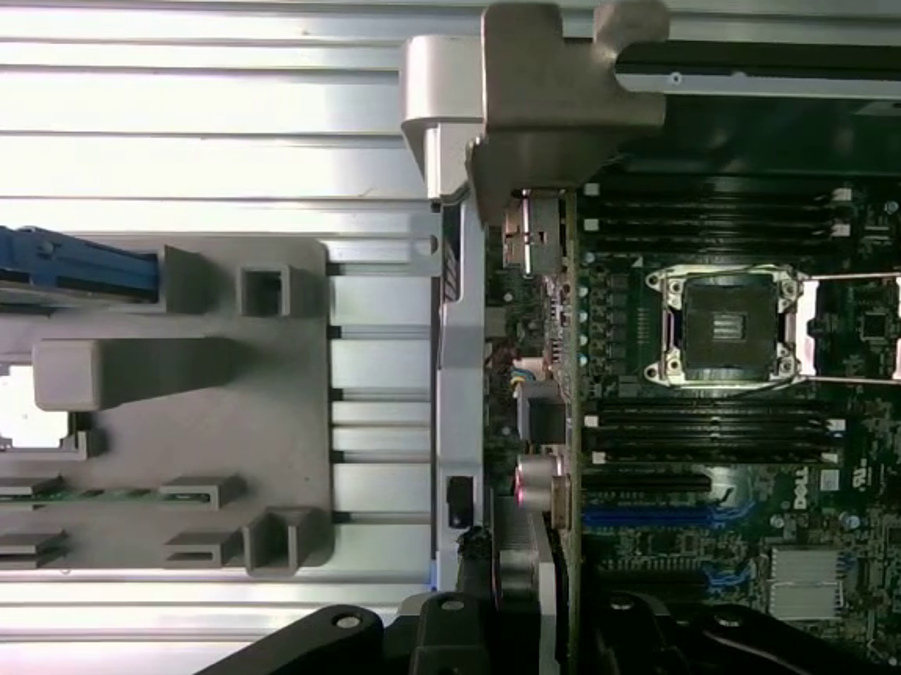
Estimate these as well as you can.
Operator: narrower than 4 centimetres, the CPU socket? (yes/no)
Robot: no
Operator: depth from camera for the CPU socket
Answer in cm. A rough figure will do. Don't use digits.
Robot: thirty-seven centimetres
